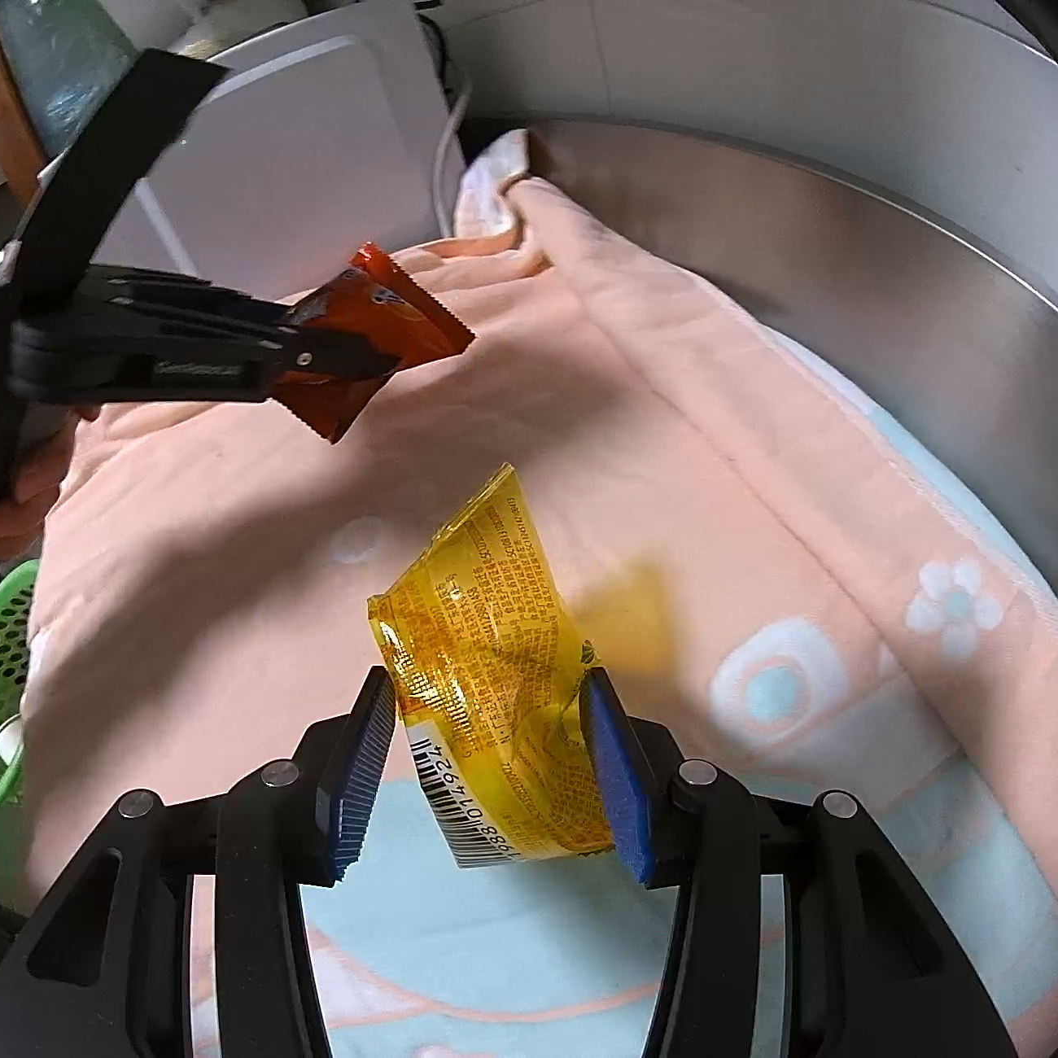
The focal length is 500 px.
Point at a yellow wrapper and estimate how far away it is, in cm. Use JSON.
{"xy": [486, 652], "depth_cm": 11.1}
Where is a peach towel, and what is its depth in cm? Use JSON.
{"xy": [225, 570], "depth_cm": 22.5}
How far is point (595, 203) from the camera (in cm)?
28.0
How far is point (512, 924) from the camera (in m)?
0.12
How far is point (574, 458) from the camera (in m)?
0.22
